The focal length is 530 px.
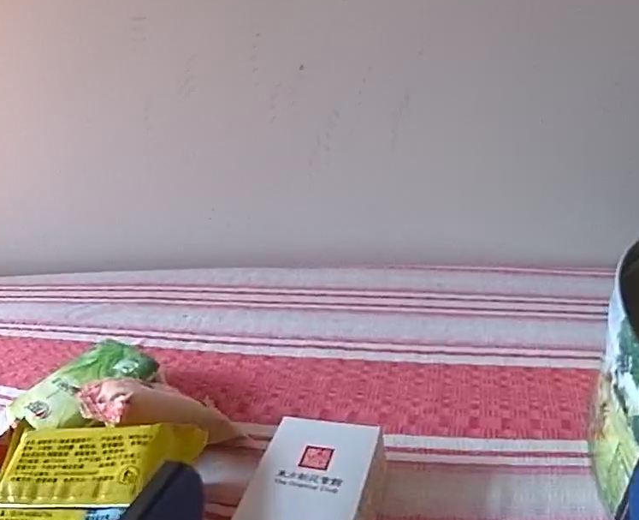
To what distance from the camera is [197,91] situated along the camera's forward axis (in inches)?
13.74

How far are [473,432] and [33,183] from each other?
406 mm

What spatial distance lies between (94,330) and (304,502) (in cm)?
23.2

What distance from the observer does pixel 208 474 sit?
0.691 ft

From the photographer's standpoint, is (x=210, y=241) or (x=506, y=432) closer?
(x=506, y=432)

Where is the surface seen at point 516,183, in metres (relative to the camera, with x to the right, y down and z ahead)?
(0.128, -0.052, 0.327)

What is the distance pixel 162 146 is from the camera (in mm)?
372

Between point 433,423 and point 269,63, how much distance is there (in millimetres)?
246

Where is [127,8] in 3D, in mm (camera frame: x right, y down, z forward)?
(-145, -182, 332)

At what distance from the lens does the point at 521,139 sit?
31.4 cm

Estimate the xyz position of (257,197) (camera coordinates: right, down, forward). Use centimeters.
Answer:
(-4.5, -4.5, 37.3)

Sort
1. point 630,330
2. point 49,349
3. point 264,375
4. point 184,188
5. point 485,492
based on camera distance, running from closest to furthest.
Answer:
point 630,330, point 485,492, point 264,375, point 49,349, point 184,188

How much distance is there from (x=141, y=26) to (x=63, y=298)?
21.1 centimetres

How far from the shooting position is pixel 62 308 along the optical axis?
1.210 feet

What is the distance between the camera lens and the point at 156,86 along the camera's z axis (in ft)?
1.158

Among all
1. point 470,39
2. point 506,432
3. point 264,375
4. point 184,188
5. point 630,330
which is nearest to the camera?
point 630,330

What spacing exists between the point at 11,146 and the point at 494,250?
1.353ft

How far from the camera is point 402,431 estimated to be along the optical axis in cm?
22.0

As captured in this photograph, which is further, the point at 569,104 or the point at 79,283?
the point at 79,283

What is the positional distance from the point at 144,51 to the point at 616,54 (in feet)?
1.040

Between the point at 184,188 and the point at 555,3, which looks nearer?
the point at 555,3

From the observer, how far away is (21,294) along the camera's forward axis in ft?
1.323

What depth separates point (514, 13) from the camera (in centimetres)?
28.0
